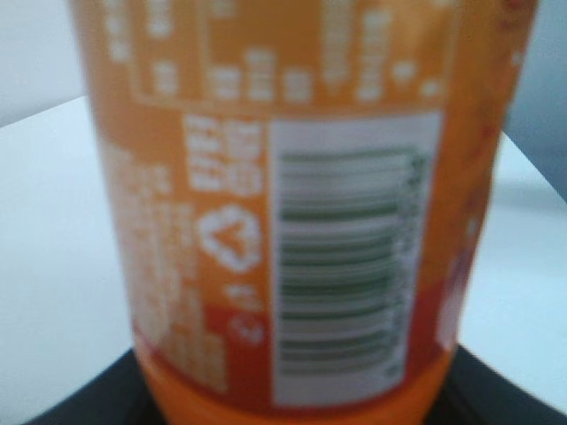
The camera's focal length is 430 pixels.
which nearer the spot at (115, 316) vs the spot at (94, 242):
the spot at (115, 316)
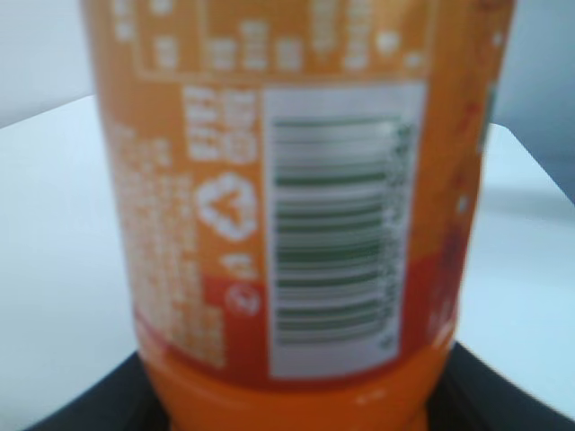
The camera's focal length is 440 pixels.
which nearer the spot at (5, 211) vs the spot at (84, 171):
the spot at (5, 211)
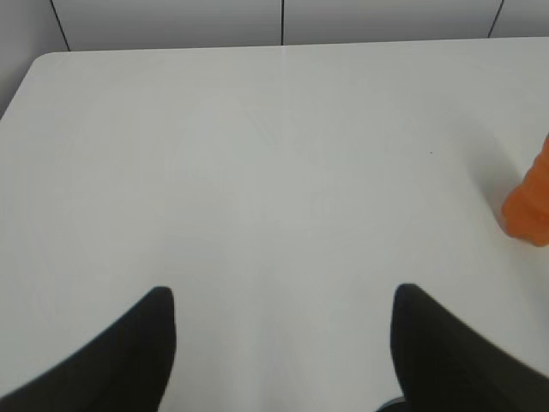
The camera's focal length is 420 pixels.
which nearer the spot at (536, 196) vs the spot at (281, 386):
the spot at (281, 386)
